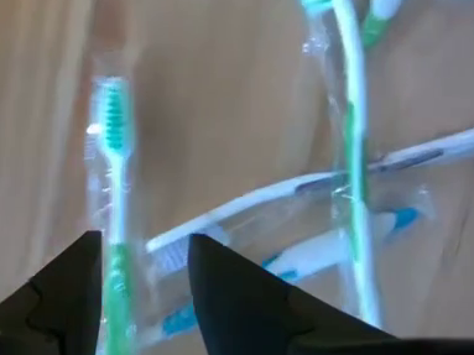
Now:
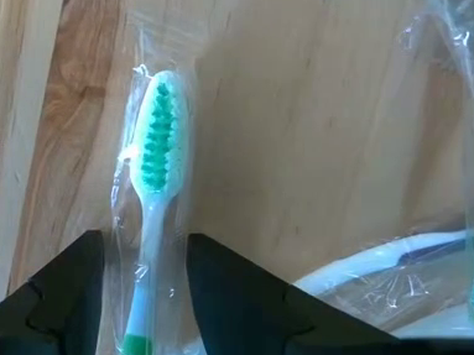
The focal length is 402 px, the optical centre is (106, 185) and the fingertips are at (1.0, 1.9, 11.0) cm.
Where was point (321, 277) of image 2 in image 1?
[243, 199]
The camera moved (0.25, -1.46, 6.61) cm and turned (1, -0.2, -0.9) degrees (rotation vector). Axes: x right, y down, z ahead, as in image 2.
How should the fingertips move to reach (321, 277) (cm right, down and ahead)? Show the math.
Match in image 1: (243, 199)
Lens distortion: small
Corrected for the turn = (243, 199) rotated by (-1, 0.2, 0.9) degrees = (244, 208)
Parallax in x = 244 − 321 = -77 px
Pixels from centre = 244 − 106 = 138 px
Depth = (focal length × move right − pixels from centre × move ahead) ÷ parallax = (402 × 0.25 − 138 × 6.61) ÷ (-77) = (100.5 − 912.18) ÷ (-77) = -811.68 ÷ (-77) = 10.5 cm
Right of the camera = (x − centre x) × depth ÷ focal length = (321 − 106) × 10.5 ÷ 402 = 5.6 cm
Down from the camera = (y − centre y) × depth ÷ focal length = (277 − 185) × 10.5 ÷ 402 = 2.4 cm
From the fingertips = (right, down, depth) − fingertips = (5.6, 2.4, 10.5) − (1.0, 1.9, 11.0) = (4.6, 0.5, -0.5) cm
Between the fingers? maybe
